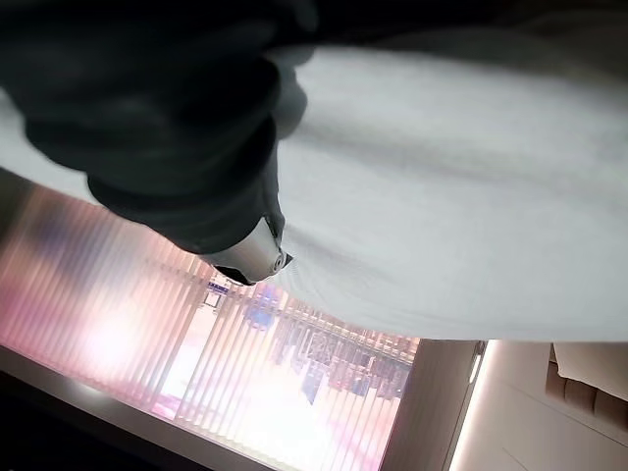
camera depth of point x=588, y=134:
3 in.
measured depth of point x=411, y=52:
3 in.
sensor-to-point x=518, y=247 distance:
4 in.
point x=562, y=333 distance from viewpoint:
5 in.
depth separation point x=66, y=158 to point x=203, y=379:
57 in.
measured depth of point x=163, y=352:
62 in.
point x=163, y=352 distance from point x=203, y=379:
10 in.
